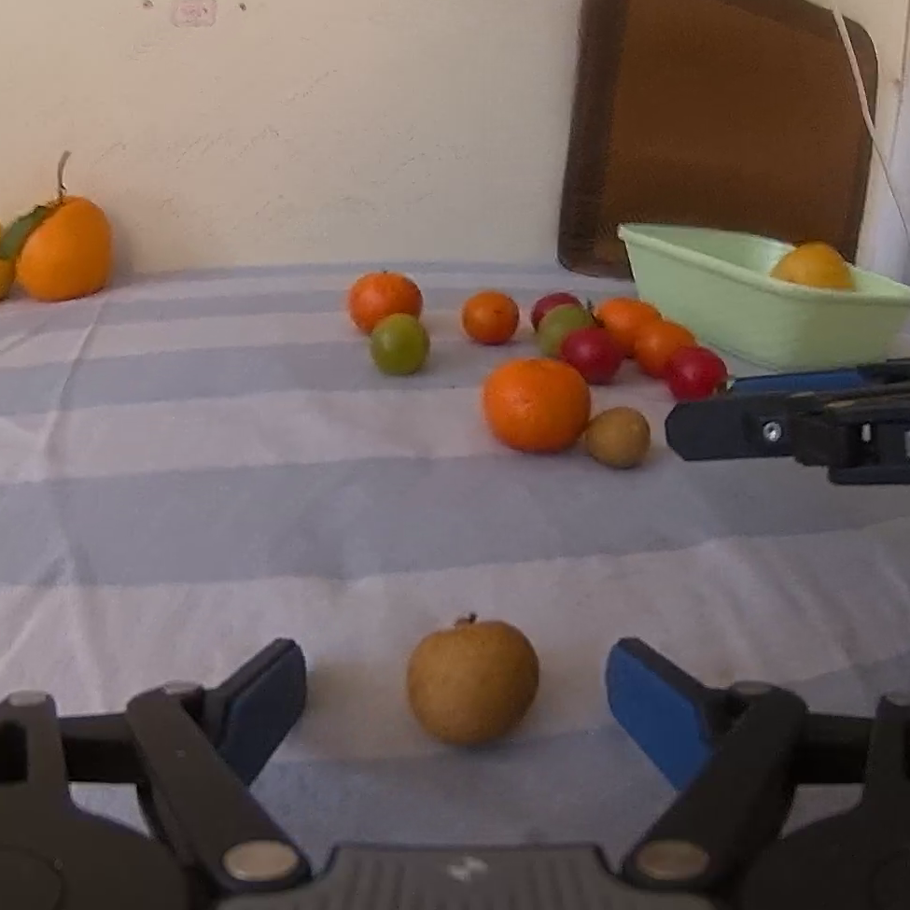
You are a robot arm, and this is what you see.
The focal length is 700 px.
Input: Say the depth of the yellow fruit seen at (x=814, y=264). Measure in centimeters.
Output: Approximately 41.4 centimeters
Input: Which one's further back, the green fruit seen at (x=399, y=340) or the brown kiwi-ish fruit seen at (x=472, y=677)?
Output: The green fruit
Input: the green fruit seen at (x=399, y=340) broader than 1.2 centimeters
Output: Yes
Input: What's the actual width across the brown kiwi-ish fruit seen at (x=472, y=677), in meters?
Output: Approximately 0.030 meters
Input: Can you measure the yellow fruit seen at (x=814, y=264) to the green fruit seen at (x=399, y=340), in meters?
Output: Approximately 0.299 meters
